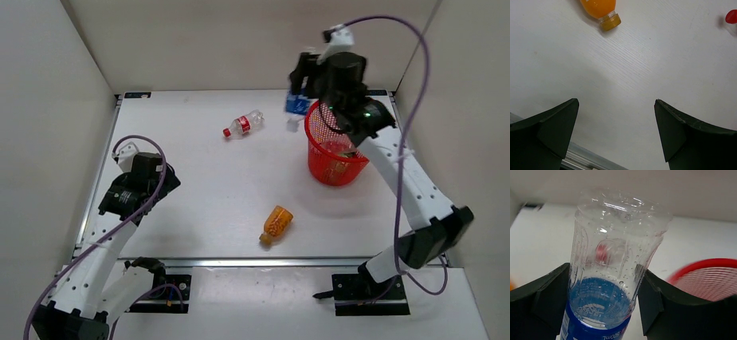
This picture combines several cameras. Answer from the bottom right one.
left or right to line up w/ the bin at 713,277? right
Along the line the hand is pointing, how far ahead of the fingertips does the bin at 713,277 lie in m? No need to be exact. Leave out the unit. 0.09
